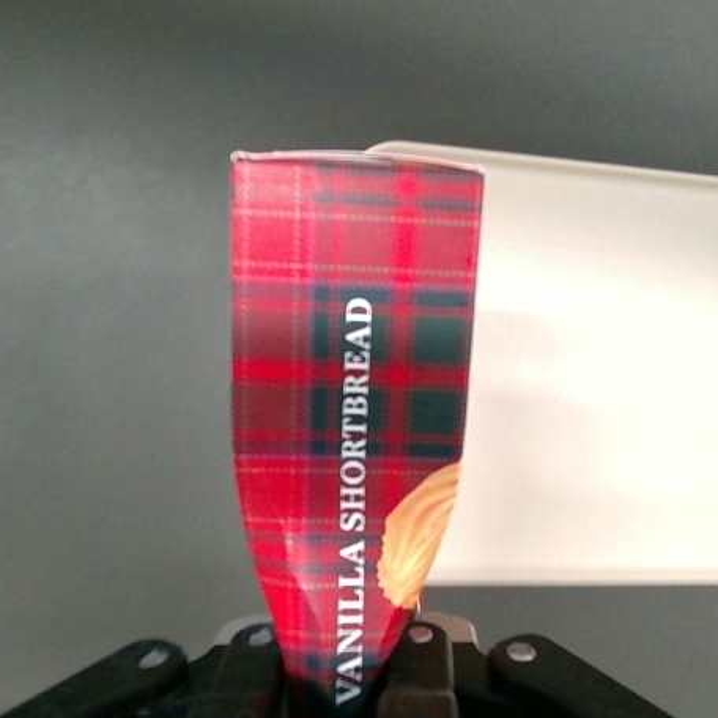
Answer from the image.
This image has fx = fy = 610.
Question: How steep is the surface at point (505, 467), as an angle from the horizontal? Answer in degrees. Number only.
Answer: 1

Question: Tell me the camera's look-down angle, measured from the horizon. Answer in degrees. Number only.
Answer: 82

